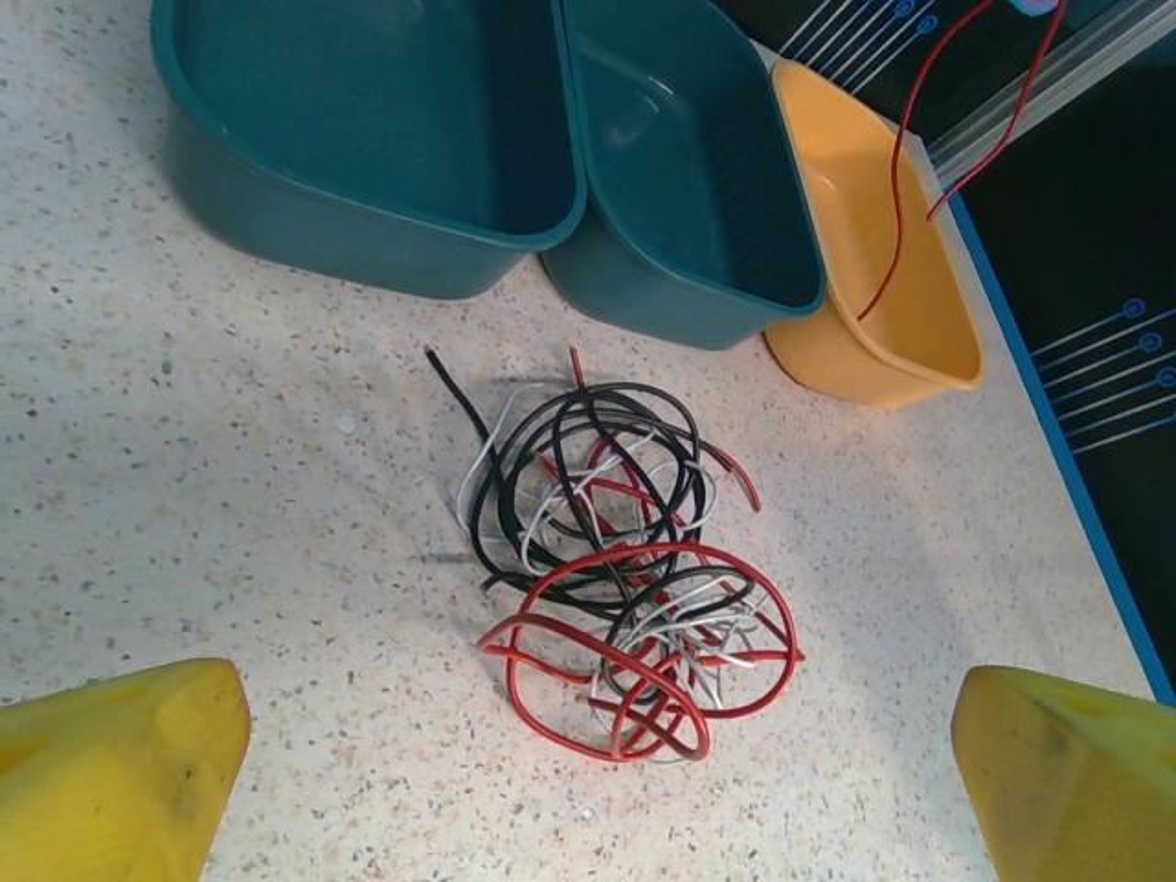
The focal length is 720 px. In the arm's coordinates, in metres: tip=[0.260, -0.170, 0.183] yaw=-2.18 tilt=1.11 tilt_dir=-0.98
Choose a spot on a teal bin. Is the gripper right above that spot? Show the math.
Teal bin: at (691, 248)
Spot straight below the gripper: (273, 777)
Error right in the picture: about 0.183 m
Error up in the picture: about 0.309 m
Picture right, in the arm's axes = (cos(yaw), sin(yaw)) = (cos(-2.18), sin(-2.18)) = (-0.572, -0.820)
Picture up, in the arm's axes = (-sin(yaw), cos(yaw)) = (0.820, -0.572)
Move = error right * picture right + error up * picture up = 0.183 * (-0.572, -0.820) + 0.309 * (0.820, -0.572) = (0.149, -0.327) m
Goal = tip + move = (0.260, -0.170) + (0.149, -0.327) = (0.409, -0.497) m
Length of the move = sqrt(0.149^2 + (-0.327)^2) = 0.359 m
Lined up (within 0.02 m)? 0.359 >= 0.02, so no
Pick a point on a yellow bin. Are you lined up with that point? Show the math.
Yellow bin: at (895, 359)
Spot straight below the gripper: (273, 777)
Error right in the picture: about 0.277 m
Error up in the picture: about 0.227 m
Picture right, in the arm's axes = (cos(yaw), sin(yaw)) = (cos(-2.18), sin(-2.18)) = (-0.572, -0.820)
Picture up, in the arm's axes = (-sin(yaw), cos(yaw)) = (0.820, -0.572)
Move = error right * picture right + error up * picture up = 0.277 * (-0.572, -0.820) + 0.227 * (0.820, -0.572) = (0.028, -0.357) m
Goal = tip + move = (0.260, -0.170) + (0.028, -0.357) = (0.288, -0.527) m
Length of the move = sqrt(0.028^2 + (-0.357)^2) = 0.358 m
Lined up (within 0.02 m)? 0.358 >= 0.02, so no
